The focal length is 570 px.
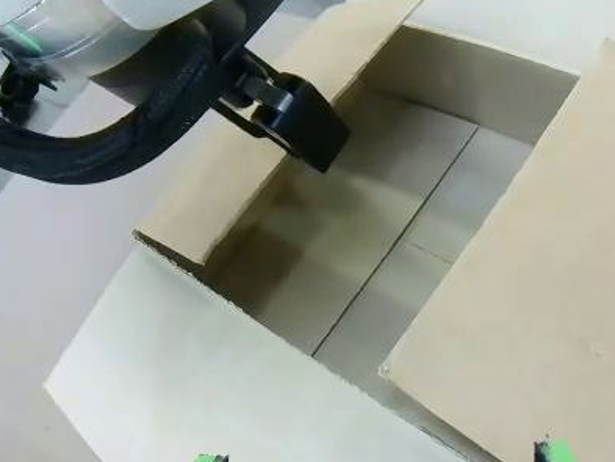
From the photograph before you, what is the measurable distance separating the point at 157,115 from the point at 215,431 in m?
0.19

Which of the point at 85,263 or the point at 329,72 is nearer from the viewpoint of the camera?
the point at 329,72

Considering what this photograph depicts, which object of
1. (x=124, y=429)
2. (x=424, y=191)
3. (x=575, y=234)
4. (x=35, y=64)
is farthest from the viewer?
(x=424, y=191)

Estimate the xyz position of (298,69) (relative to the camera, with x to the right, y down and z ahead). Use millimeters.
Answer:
(-8, -118, 403)

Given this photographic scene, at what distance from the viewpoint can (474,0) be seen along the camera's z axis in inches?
15.56

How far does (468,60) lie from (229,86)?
22.6cm

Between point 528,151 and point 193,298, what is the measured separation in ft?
0.93

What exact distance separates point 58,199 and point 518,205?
1.823 feet

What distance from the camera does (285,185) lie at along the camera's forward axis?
498mm

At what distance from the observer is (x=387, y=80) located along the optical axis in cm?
49.8

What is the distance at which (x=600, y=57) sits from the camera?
28.6 cm

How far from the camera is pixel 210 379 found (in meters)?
0.32

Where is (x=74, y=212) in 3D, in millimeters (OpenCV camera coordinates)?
(-268, -27, 616)

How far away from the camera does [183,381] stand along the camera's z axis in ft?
1.08

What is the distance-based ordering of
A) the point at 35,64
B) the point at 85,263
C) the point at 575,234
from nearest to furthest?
the point at 35,64
the point at 575,234
the point at 85,263

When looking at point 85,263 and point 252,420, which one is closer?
point 252,420

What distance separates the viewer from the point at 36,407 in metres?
0.50

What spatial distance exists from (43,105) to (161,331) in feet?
8.70

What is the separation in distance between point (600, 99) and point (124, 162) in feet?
0.79

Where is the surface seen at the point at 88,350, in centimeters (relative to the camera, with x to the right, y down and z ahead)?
(-15.8, 8.1, 37.7)

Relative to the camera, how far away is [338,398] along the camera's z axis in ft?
0.93

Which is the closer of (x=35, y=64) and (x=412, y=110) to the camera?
(x=35, y=64)

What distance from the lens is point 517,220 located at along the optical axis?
258mm
